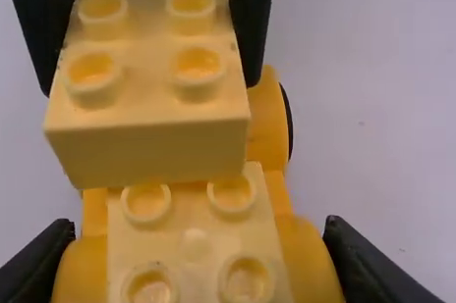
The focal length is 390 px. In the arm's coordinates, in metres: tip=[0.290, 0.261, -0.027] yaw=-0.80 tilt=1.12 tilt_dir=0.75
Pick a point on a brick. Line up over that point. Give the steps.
Brick: at (148, 148)
Where the gripper would land: (198, 241)
Error right in the picture ~ -0.009 m
Error up in the picture ~ 0.003 m
Picture right, in the arm's axes = (cos(yaw), sin(yaw)) = (cos(-0.80), sin(-0.80)) = (0.697, -0.717)
Picture up, in the arm's axes = (-sin(yaw), cos(yaw)) = (0.717, 0.697)
Move = error right * picture right + error up * picture up = -0.009 * (0.697, -0.717) + 0.003 * (0.717, 0.697) = (-0.004, 0.009) m
New position = tip + move = (0.290, 0.261) + (-0.004, 0.009) = (0.286, 0.270) m
Distance to move = sqrt((-0.004)**2 + 0.009**2) = 0.010 m
Lined up already (within 0.02 m)? 0.010 < 0.02, so yes
